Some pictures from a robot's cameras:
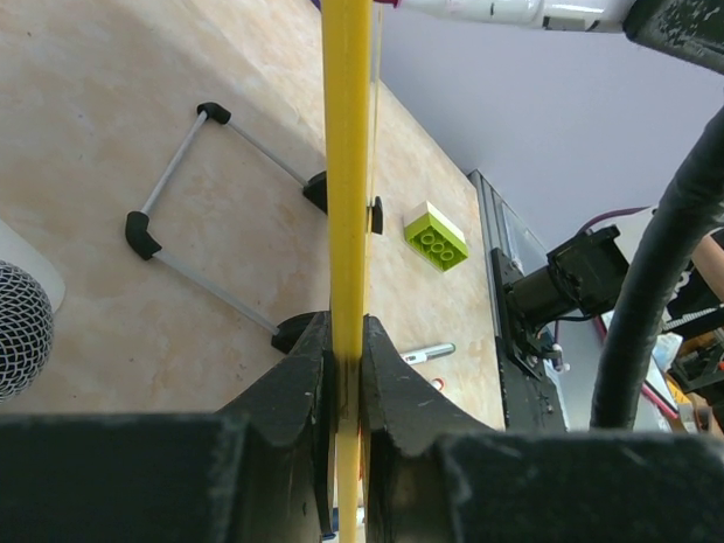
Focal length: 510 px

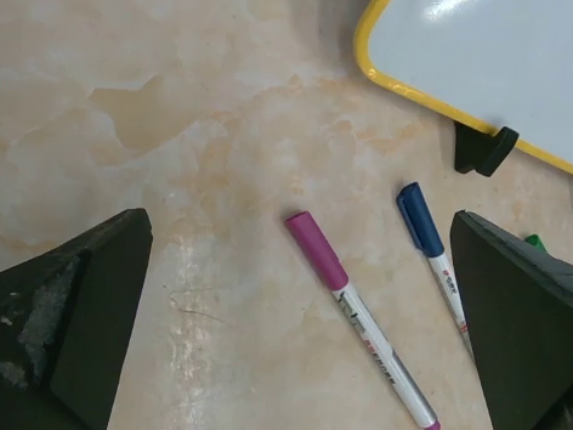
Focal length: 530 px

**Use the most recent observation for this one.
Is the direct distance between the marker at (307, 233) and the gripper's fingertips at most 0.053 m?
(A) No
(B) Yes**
(A) No

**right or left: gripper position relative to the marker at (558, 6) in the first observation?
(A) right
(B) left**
(B) left

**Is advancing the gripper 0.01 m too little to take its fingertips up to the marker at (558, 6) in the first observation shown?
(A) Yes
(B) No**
(A) Yes

